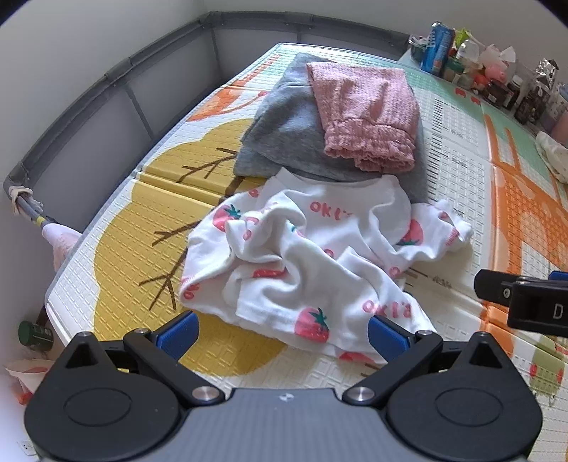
| the spot at (190, 224) range from camera | 330 millimeters |
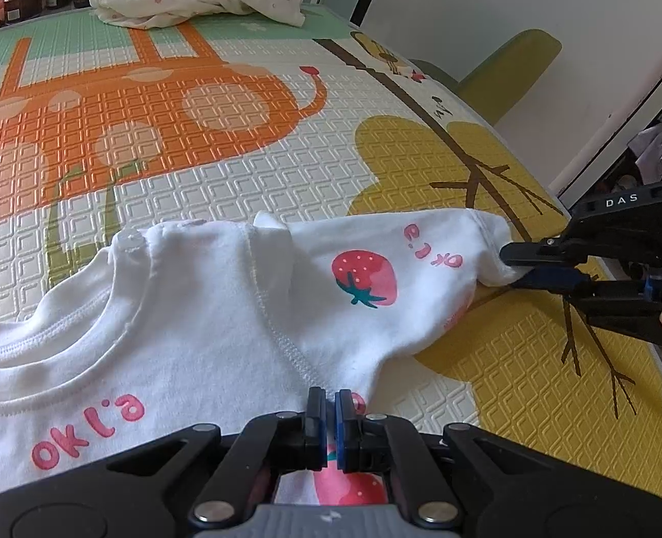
| the spot at (267, 41) range from camera | 412 millimeters |
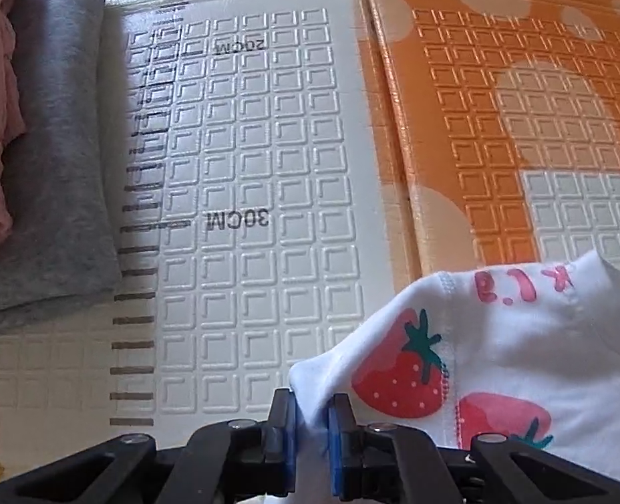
| the spot at (527, 25) range from camera | 274 millimeters |
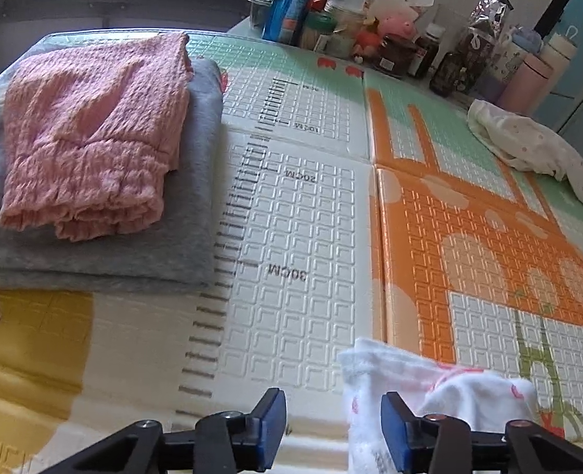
| the spot at (26, 342) range from camera | 198 millimeters |
